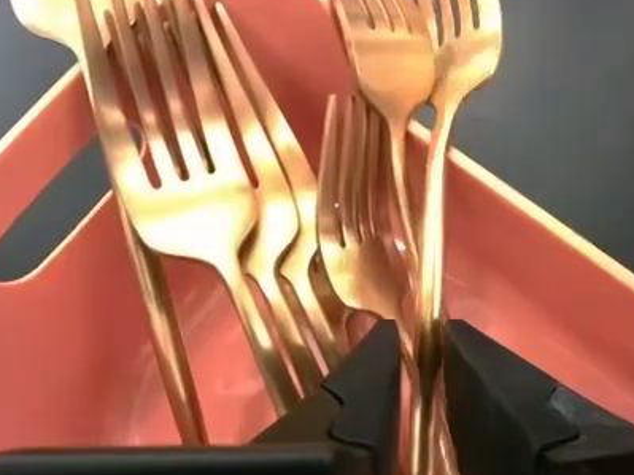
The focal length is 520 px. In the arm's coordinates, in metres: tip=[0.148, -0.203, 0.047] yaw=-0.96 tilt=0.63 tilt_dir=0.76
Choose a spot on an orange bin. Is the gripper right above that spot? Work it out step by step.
Orange bin: at (2, 329)
Where the gripper would land: (421, 344)
Error right in the image ≈ -0.101 m
Error up in the image ≈ 0.005 m
Image right, in the arm's axes = (cos(yaw), sin(yaw)) = (cos(-0.96), sin(-0.96)) = (0.574, -0.819)
Image up, in the arm's axes = (-sin(yaw), cos(yaw)) = (0.819, 0.574)
Move = error right × image right + error up × image up = -0.101 × (0.574, -0.819) + 0.005 × (0.819, 0.574) = (-0.054, 0.086) m
Target = tip + move = (0.148, -0.203) + (-0.054, 0.086) = (0.094, -0.117) m
Distance to move = √((-0.054)² + 0.086²) = 0.102 m
Lined up (within 0.02 m)? 0.102 ≥ 0.02, so no
